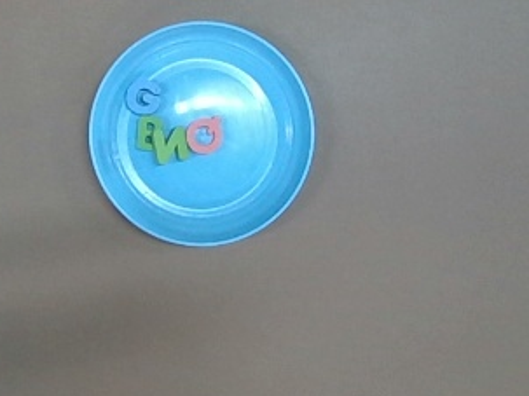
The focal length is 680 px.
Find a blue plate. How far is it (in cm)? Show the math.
Location: (203, 114)
Opposite edges: (89, 133), (313, 133)
Apparent size = 313 - 89 = 224 px
Physical size ~ 19.7 cm
Depth = focal length * physical size / apparent size = 680 * 19.7 / 224 = 59.8 cm
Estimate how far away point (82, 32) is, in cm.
61.2
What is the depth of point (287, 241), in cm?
62.5
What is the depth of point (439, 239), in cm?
62.6
